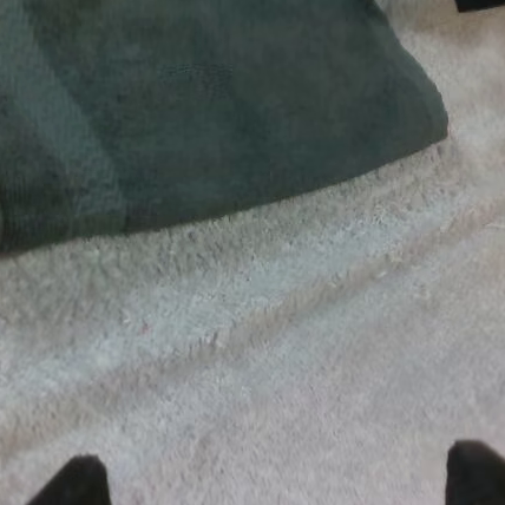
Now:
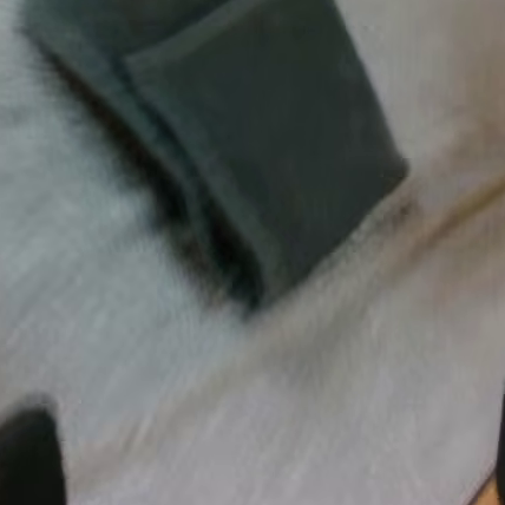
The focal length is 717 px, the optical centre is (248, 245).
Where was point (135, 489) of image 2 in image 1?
[185, 336]
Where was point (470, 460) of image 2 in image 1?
[499, 351]
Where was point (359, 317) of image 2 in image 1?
[389, 219]
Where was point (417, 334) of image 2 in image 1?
[446, 238]
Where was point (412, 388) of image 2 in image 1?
[441, 284]
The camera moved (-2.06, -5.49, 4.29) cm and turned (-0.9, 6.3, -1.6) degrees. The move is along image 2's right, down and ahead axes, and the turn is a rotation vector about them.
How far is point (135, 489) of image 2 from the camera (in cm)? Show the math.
In image 1: (185, 336)
Lens distortion: small
With the camera's turn undone = (185, 336) rotated by (0.9, -6.3, 1.6) degrees = (102, 323)
Shift in y = 323 - 489 = -166 px
Pixels from centre = 323 - 245 = 78 px
Depth = (focal length · move down - pixels from centre · move ahead) / shift = (717 · (-5.49) - 78 · 4.29) / (-166) = (-3936.33 - 334.62) / (-166) = -4270.95 / (-166) = 25.7 cm
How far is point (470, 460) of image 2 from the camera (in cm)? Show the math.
In image 1: (499, 351)
Lens distortion: small
With the camera's turn undone = (499, 351) rotated by (0.9, -6.3, 1.6) degrees = (410, 342)
Shift in y = 342 - 460 = -118 px
Pixels from centre = 342 - 245 = 97 px
Depth = (focal length · move down - pixels from centre · move ahead) / shift = (717 · (-5.49) - 97 · 4.29) / (-118) = (-3936.33 - 416.13) / (-118) = -4352.46 / (-118) = 36.9 cm
